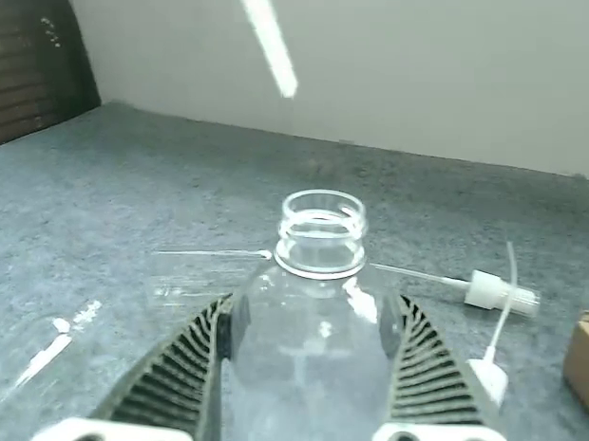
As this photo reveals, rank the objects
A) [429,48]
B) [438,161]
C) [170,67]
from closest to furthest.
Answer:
[429,48] < [438,161] < [170,67]

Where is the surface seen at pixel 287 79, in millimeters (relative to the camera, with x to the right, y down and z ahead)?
(-9, -172, 522)

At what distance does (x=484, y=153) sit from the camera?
440mm

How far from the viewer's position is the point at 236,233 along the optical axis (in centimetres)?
38.0

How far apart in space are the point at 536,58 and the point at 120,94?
603mm

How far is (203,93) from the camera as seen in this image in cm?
60.8

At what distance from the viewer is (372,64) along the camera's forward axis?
0.456 m

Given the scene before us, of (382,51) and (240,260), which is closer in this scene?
(240,260)

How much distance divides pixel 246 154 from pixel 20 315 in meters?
0.290

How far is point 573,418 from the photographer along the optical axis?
212 mm

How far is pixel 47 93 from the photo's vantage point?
2.163 ft

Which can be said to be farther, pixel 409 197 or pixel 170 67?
pixel 170 67

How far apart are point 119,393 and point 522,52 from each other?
421 mm

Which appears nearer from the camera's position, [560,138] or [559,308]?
[559,308]

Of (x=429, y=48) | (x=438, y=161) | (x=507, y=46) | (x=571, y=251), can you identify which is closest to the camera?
(x=571, y=251)

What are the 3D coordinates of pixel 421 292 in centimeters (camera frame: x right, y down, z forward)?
(8.8, 5.0, 29.7)

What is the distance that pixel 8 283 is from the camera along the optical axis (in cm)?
35.1

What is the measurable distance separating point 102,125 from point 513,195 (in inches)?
22.63

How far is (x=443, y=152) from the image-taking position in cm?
46.2

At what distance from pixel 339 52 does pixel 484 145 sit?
0.183m

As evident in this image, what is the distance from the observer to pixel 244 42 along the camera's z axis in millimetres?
527

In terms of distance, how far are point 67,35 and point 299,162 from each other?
448mm

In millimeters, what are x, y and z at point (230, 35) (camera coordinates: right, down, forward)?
(-79, -229, 534)
